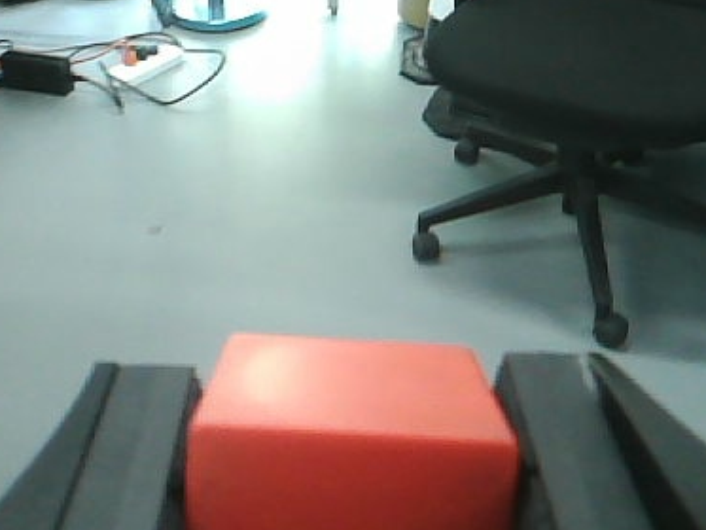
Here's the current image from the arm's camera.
Looking through the camera, the magnetic block located at column 351, row 491 is about 0.1m away.
In the depth comparison of the point at column 561, row 169 and the point at column 23, row 93, the closer one is the point at column 561, row 169.
Ranking the point at column 52, row 23 and the point at column 86, row 462 by depth, the farther comes out as the point at column 52, row 23.
Relative to the camera, the point at column 55, row 72 sits at a depth of 2.2m.
The point at column 511, row 55 appears at a camera distance of 1.4m.
Seen from the camera, the point at column 122, row 55 lies at a depth of 2.4m.
